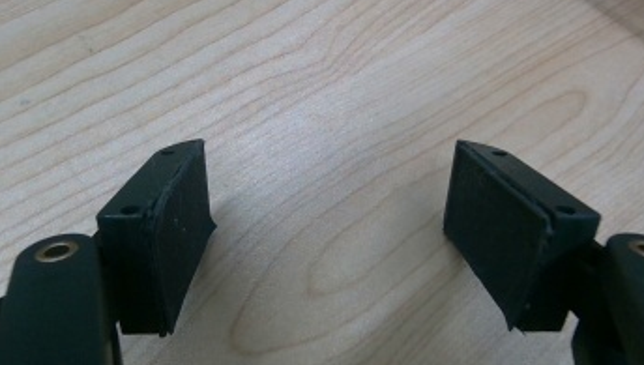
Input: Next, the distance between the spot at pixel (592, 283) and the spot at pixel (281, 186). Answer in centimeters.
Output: approx 7.1 centimeters
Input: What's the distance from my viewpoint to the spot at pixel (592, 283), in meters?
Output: About 0.066 meters.
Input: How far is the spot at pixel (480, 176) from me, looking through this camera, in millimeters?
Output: 85 millimeters from the camera.
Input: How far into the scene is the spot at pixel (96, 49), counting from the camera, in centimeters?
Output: It's roughly 12.6 centimeters from the lens.
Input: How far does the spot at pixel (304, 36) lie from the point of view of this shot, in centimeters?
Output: That's 13.2 centimeters.
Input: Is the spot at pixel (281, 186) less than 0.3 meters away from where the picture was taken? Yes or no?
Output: yes
